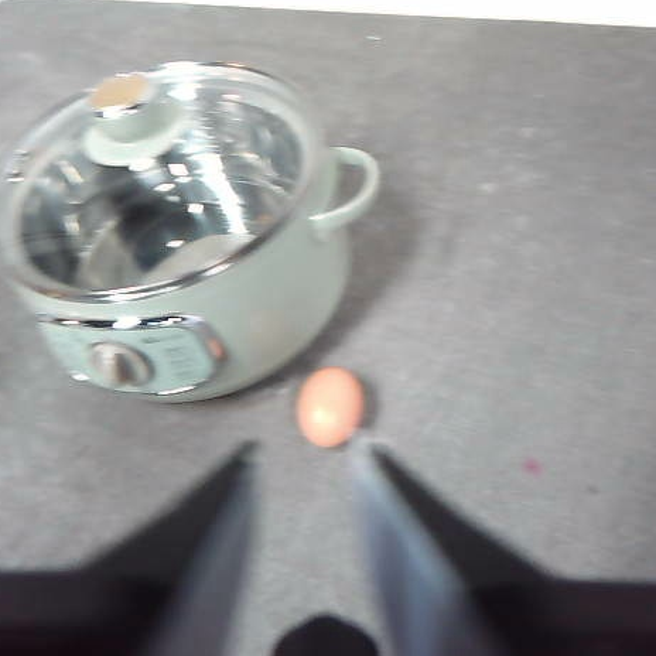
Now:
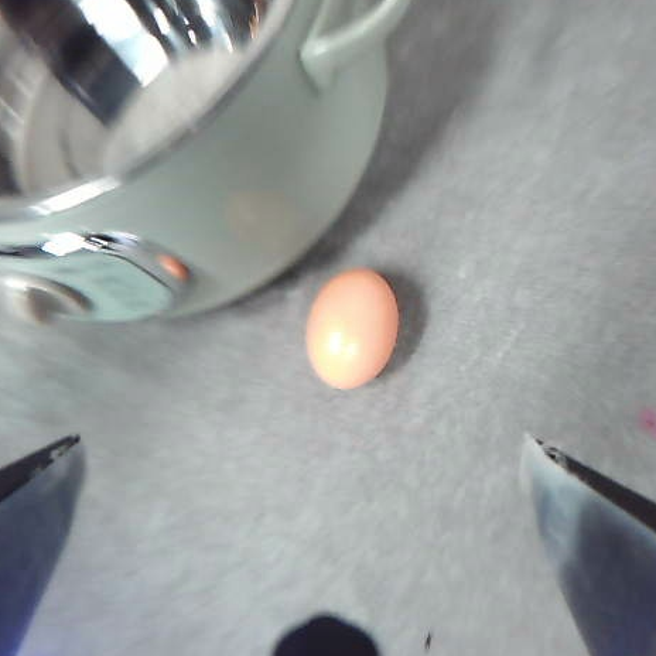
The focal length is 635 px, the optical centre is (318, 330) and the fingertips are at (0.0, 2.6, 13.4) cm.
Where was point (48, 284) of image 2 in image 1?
[132, 352]
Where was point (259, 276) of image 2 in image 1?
[267, 366]
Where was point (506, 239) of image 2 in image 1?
[429, 356]
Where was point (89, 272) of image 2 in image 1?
[163, 342]
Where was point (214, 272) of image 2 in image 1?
[241, 356]
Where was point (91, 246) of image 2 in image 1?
[167, 323]
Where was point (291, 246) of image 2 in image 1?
[288, 349]
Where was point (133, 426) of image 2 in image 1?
[156, 488]
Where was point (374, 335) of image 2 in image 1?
[346, 412]
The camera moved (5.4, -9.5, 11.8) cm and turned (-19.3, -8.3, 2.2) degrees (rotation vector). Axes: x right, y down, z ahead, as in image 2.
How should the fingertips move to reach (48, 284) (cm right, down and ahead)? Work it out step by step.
Match in image 1: (132, 352)
Lens distortion: small
Corrected for the turn = (132, 352) rotated by (19.3, 8.3, -2.2) degrees = (220, 140)
Parallax in x = 220 − 48 = 172 px
Pixels from centre = 220 − 318 = -98 px
Depth = (focal length × move right − pixels from centre × move ahead) ÷ parallax = (635 × 5.4 − (-98) × 11.8) ÷ 172 = (3429 − (-1156.4)) ÷ 172 = 4585.4 ÷ 172 = 26.7 cm
Right of the camera ≈ -11.2 cm
Down from the camera ≈ -1.9 cm
From the fingertips = (right, down, depth) − fingertips = (-11.2, -1.9, 26.7) − (0.0, 2.6, 13.4) = (-11.2, -4.5, 13.3) cm
Is that point where the fingertips would close? no
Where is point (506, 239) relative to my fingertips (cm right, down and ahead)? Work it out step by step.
Match in image 1: (429, 356)
Lens distortion: small
Corrected for the turn = (429, 356) rotated by (19.3, 8.3, -2.2) degrees = (532, 126)
Parallax in y = 126 − 239 = -113 px
Pixels from centre = 126 − 330 = -204 px
Depth = (focal length × move down − pixels from centre × move ahead) ÷ parallax = (635 × (-9.5) − (-204) × 11.8) ÷ (-113) = (-6032.5 − (-2407.2)) ÷ (-113) = -3625.3 ÷ (-113) = 32.1 cm
Right of the camera = (x − centre x) × depth ÷ focal length = (506 − 318) × 32.1 ÷ 635 = 9.5 cm
Down from the camera = (y − centre y) × depth ÷ focal length = (239 − 330) × 32.1 ÷ 635 = -4.6 cm
From the fingertips = (right, down, depth) − fingertips = (9.5, -4.6, 32.1) − (0.0, 2.6, 13.4) = (9.5, -7.2, 18.7) cm
Is that point where the fingertips would close? no
